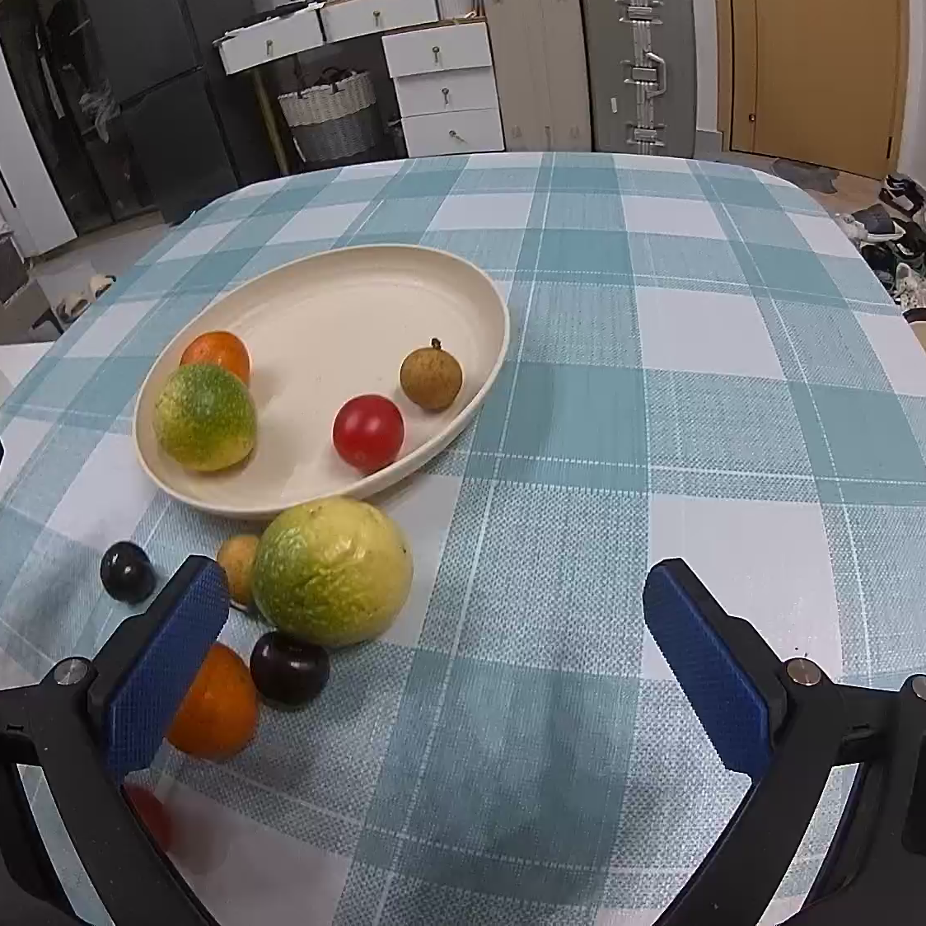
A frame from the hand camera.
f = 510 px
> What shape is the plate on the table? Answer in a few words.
Oval
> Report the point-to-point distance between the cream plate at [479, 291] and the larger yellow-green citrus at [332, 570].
Roughly 7.2 inches
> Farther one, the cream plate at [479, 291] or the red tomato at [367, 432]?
The cream plate
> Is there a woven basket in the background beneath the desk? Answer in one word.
Yes
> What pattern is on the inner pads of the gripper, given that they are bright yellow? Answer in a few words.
They're blue, with a fine texture
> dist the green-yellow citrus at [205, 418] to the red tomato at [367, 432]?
Roughly 3.0 inches
